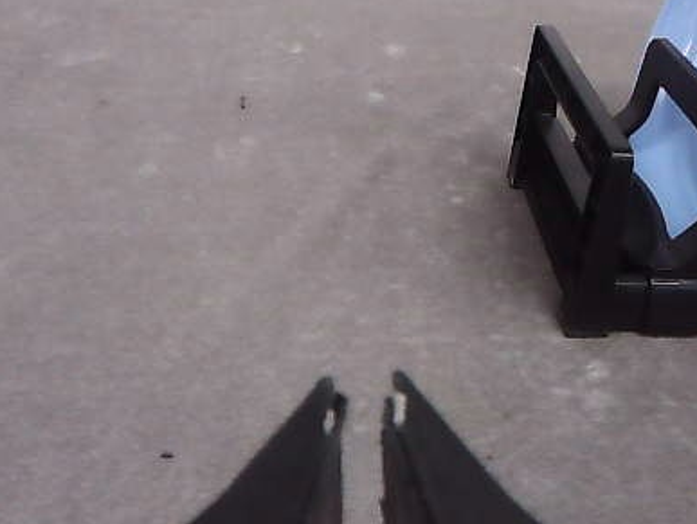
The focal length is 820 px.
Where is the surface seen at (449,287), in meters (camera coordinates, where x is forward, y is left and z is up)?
(0.335, -0.041, -0.010)

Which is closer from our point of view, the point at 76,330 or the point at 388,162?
the point at 76,330

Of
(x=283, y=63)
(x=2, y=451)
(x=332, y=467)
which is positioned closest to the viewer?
(x=332, y=467)

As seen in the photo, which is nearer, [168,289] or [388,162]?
[168,289]

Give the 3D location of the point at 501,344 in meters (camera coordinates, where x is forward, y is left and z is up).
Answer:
(0.308, -0.057, -0.031)

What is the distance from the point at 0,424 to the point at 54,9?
15.40 inches

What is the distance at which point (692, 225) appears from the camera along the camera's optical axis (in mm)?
310

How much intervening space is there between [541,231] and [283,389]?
149mm

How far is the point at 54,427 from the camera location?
0.880 ft

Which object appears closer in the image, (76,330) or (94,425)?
(94,425)

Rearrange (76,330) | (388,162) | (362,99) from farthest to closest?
(362,99) > (388,162) > (76,330)

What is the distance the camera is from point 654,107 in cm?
36.8

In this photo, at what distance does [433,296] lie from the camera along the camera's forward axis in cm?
33.0

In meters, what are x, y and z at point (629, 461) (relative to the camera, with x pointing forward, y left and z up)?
(0.266, -0.090, -0.064)

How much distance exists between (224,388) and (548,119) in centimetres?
19.0

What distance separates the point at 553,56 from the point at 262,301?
15.9 cm

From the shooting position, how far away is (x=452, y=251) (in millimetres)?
356

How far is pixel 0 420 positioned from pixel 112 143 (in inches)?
7.39

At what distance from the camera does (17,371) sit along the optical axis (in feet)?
0.943

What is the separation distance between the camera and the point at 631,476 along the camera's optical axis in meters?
0.262

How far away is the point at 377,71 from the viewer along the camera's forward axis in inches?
20.15

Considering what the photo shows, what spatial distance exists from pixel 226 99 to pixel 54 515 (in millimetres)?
279

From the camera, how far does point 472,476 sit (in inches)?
3.78
